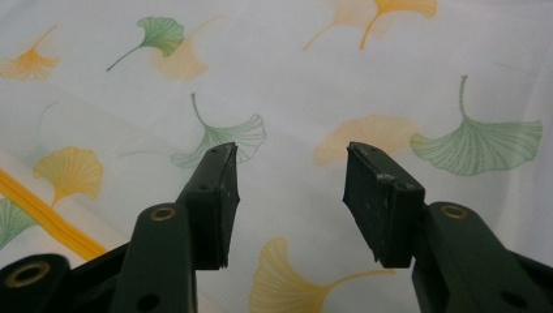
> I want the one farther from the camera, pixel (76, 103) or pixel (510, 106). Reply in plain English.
Probably pixel (76, 103).
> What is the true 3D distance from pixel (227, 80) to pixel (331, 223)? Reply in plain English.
Estimated: 111 mm.
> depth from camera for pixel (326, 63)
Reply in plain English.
Close to 173 mm.
